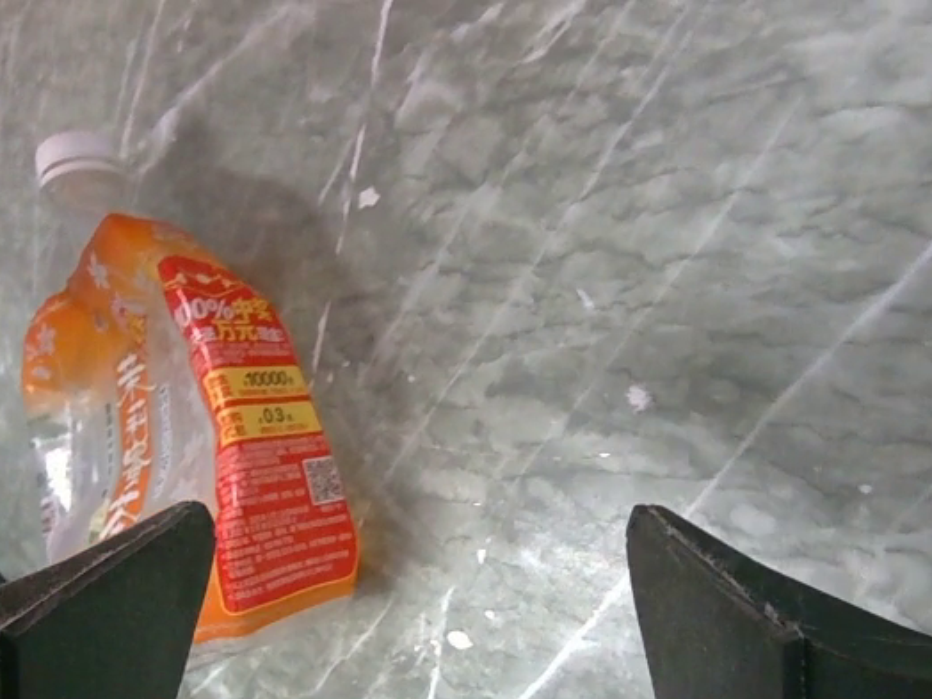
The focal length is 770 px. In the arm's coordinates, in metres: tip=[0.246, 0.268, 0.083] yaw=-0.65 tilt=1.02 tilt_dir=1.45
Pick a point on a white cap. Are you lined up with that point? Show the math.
White cap: at (77, 150)
Spot straight below the gripper: (599, 484)
Offset right in the image ≈ -0.185 m
Offset up in the image ≈ 0.112 m
Image right, in the arm's axes = (cos(yaw), sin(yaw)) = (cos(-0.65), sin(-0.65)) = (0.796, -0.605)
Image up, in the arm's axes = (-sin(yaw), cos(yaw)) = (0.605, 0.796)
Move = offset right × image right + offset up × image up = -0.185 × (0.796, -0.605) + 0.112 × (0.605, 0.796) = (-0.080, 0.201) m
Target = tip + move = (0.246, 0.268) + (-0.080, 0.201) = (0.166, 0.469) m
Length of the move = √((-0.080)² + 0.201²) = 0.216 m
Lined up (within 0.02 m)? 0.216 ≥ 0.02, so no
